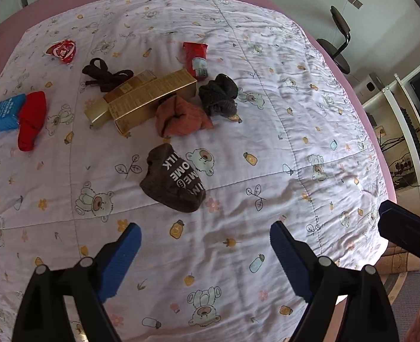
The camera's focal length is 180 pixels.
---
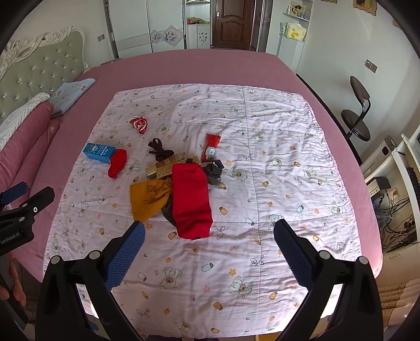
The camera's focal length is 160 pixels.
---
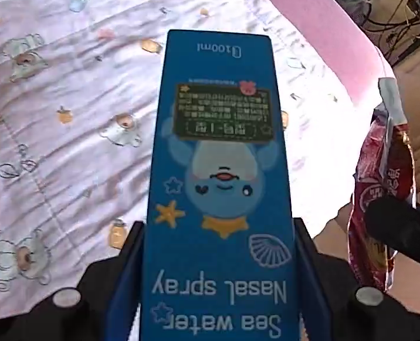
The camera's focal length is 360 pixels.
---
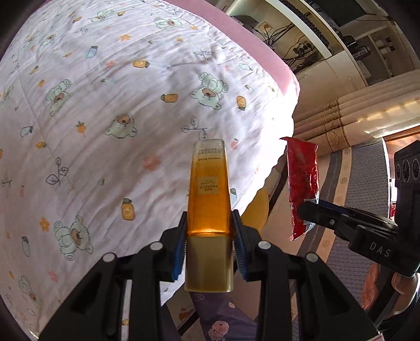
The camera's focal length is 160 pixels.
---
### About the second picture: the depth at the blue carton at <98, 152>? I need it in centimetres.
around 47.3 centimeters

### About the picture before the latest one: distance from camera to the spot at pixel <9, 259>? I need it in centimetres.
around 24.4 centimeters

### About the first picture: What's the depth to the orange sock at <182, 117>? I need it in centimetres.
around 21.6 centimeters

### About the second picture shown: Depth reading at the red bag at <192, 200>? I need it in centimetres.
around 38.4 centimeters

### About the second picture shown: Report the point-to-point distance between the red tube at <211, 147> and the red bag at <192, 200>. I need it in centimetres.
around 18.6 centimeters

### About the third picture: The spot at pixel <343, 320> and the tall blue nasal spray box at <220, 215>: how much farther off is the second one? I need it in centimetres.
around 3.6 centimeters

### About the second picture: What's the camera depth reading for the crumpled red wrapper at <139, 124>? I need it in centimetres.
around 56.1 centimeters

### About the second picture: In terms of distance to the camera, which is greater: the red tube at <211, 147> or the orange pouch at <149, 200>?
the red tube

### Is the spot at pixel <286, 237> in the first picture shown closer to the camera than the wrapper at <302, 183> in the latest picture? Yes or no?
yes

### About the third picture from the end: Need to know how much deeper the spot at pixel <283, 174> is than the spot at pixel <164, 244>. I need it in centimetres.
around 9.8 centimeters

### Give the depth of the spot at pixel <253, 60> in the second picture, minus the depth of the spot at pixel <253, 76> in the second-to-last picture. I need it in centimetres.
89.4 centimeters

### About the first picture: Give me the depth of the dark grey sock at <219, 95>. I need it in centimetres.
around 23.6 centimeters

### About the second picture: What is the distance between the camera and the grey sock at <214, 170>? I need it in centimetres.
around 41.8 centimeters

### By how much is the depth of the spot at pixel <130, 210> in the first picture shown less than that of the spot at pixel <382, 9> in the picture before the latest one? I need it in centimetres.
105.6 centimeters

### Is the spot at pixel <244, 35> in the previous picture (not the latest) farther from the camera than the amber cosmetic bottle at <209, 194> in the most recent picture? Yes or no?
yes

